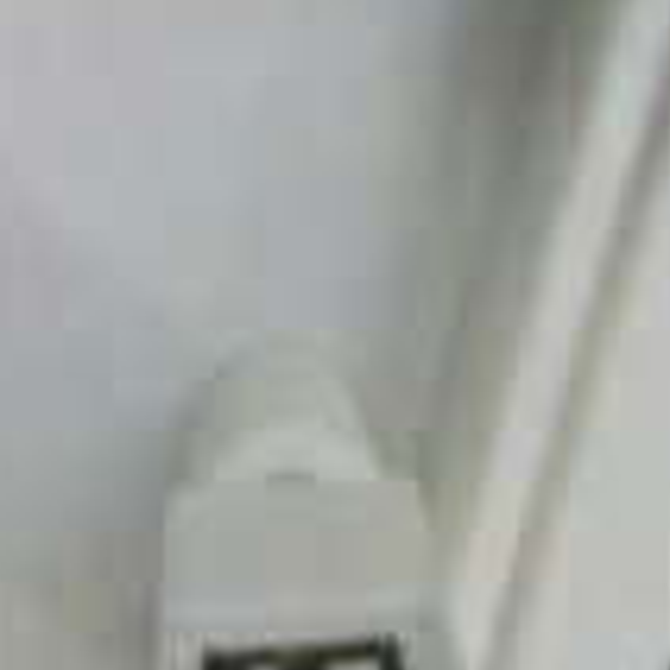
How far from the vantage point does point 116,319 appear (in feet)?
0.48

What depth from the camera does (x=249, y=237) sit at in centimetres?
14.8

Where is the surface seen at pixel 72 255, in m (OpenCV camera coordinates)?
(-0.038, -0.007, 0.144)

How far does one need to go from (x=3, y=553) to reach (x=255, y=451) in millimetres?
45

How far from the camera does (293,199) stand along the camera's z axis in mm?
148

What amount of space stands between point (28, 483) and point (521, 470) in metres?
0.07

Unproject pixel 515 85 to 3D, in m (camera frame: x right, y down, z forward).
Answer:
(0.026, -0.021, 0.150)

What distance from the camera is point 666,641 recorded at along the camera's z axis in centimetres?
13.8

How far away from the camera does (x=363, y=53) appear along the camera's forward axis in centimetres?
14.7

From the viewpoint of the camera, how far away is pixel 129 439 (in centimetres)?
14.9

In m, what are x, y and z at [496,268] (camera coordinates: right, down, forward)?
(0.023, -0.005, 0.146)

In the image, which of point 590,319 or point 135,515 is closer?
point 590,319

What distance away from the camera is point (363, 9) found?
146 mm

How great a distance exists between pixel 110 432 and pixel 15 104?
30mm

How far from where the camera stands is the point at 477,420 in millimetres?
138

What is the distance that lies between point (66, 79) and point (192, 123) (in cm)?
1.8

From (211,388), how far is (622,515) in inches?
2.33

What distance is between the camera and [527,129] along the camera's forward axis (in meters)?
0.15

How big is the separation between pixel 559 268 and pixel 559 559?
0.073ft
